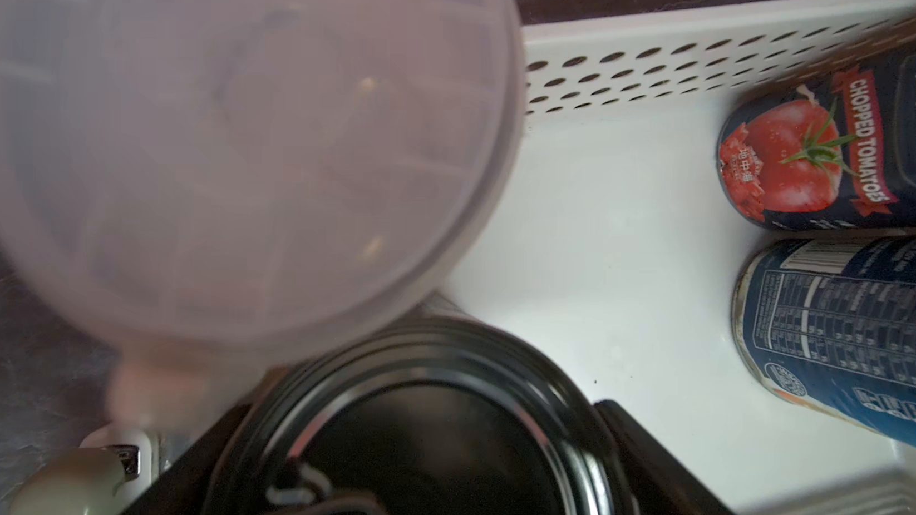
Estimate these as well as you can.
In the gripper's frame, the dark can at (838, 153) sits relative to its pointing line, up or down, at 3.7 centimeters up.
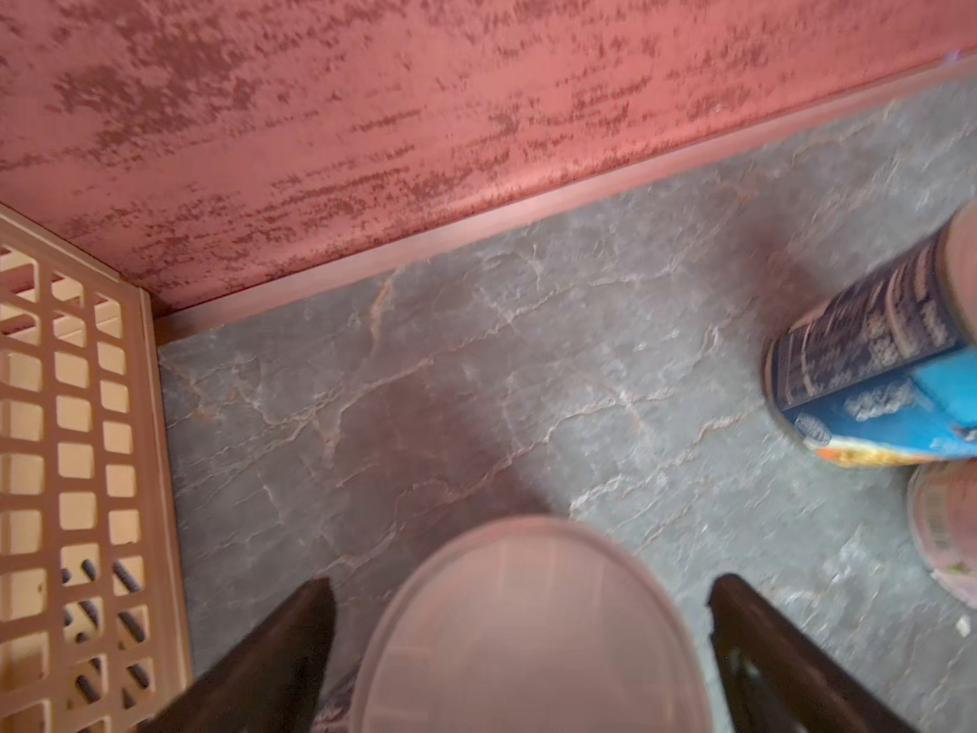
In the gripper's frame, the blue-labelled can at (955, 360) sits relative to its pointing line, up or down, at 2.7 centimeters up.
